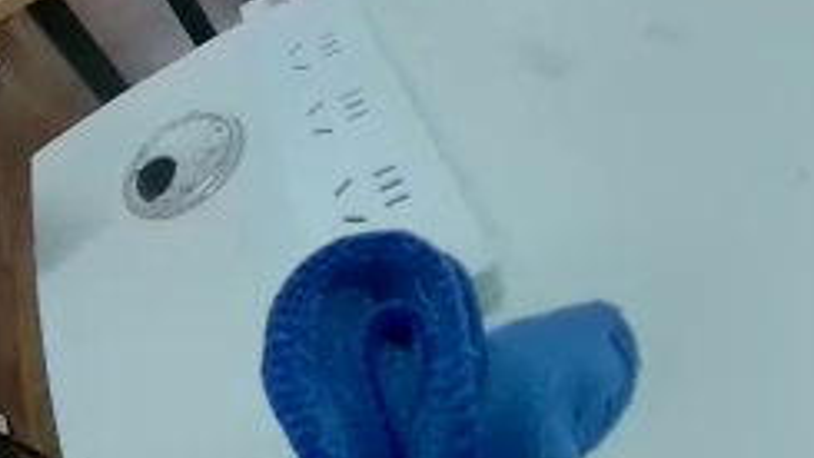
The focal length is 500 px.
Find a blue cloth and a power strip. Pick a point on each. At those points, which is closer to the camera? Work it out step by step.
Blue cloth: at (397, 409), depth ≈ 8.1 cm
Power strip: at (360, 164), depth ≈ 16.0 cm
Compare the depths: 8.1 < 16.0
Closer: blue cloth
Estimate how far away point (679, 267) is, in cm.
15.2
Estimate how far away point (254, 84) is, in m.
0.24
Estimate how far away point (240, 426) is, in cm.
14.7
